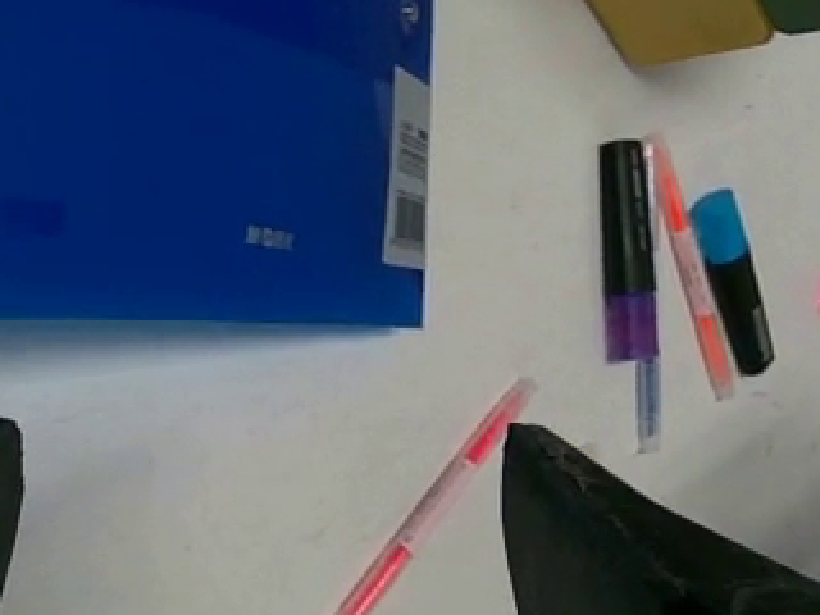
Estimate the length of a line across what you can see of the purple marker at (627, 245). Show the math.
True size ~ 10.4 cm
Opposite edges: (623, 141), (632, 359)
Size in the image = sqrt((632 - 623)**2 + (359 - 141)**2) = 218 px
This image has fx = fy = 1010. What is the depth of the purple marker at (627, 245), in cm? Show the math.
Distance from the camera = focal length * true size / size in the image = 1010 * 10.4 / 218 = 48.2 cm
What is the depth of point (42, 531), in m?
0.324
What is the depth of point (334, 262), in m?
0.327
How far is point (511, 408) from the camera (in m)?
0.446
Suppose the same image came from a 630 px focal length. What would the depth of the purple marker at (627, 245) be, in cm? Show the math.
Distance from the camera = focal length * true size / size in the image = 630 * 10.4 / 218 = 30.1 cm
